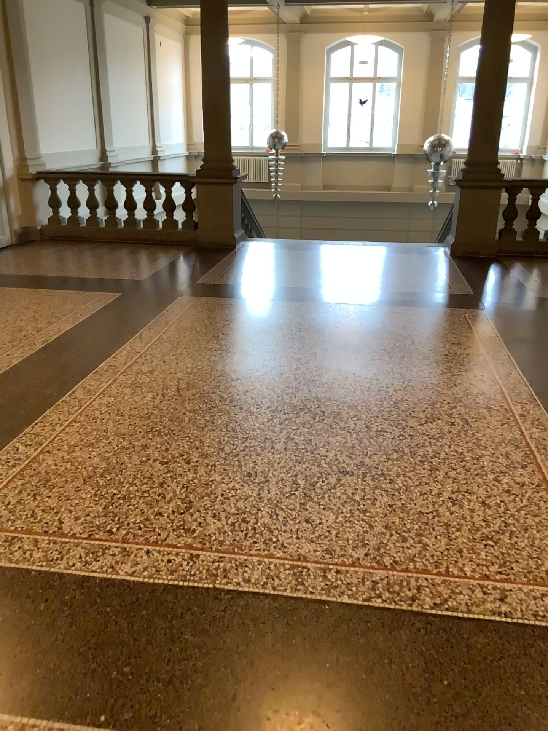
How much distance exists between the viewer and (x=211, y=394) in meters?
3.58

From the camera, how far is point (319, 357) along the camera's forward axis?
13.7ft

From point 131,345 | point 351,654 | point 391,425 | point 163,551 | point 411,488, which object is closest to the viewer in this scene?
point 351,654

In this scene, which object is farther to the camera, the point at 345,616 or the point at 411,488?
the point at 411,488

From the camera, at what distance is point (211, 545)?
7.46 feet

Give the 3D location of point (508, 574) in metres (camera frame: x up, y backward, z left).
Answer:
(-0.76, -2.14, -0.83)

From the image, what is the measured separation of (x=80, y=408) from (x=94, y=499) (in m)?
0.95

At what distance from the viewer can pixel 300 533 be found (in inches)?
92.5

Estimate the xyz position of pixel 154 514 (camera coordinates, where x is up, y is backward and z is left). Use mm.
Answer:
(-633, -2457, 480)

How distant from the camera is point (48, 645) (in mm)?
1832

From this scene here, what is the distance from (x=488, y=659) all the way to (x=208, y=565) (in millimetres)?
955

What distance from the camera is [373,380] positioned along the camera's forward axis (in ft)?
12.5

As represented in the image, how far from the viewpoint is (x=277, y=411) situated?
11.1 feet

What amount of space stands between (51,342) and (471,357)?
298 cm

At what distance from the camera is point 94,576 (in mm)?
2111

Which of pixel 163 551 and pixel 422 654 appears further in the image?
pixel 163 551

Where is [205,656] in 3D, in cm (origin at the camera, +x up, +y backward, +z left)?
(-88, -179, 20)

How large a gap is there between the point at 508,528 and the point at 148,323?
3228mm

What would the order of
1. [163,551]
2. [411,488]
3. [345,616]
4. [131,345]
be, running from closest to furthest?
[345,616]
[163,551]
[411,488]
[131,345]

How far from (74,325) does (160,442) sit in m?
2.08

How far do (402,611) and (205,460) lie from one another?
1.21 m

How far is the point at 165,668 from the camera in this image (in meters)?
1.75

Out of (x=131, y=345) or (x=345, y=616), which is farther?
(x=131, y=345)
